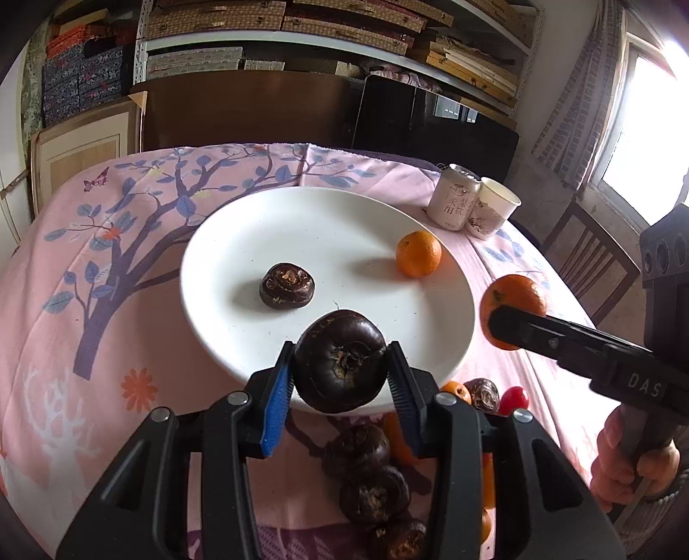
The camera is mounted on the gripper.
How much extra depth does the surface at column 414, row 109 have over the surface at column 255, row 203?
645 millimetres
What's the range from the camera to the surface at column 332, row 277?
246 millimetres
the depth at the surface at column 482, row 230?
369 millimetres
